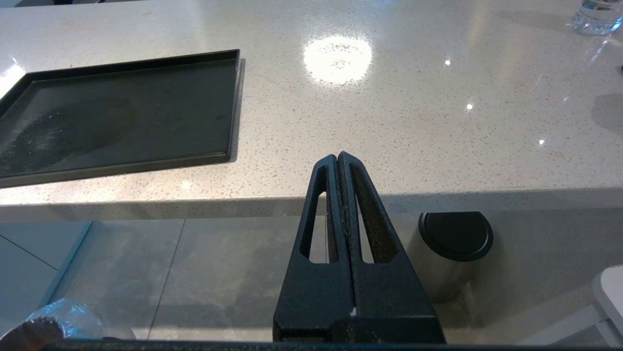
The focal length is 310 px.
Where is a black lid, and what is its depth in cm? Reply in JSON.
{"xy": [455, 232], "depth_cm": 80.5}
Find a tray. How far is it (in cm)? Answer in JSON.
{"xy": [107, 120], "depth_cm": 41.3}
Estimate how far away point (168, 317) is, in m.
0.986
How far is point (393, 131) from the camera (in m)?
0.371
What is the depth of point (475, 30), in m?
0.508
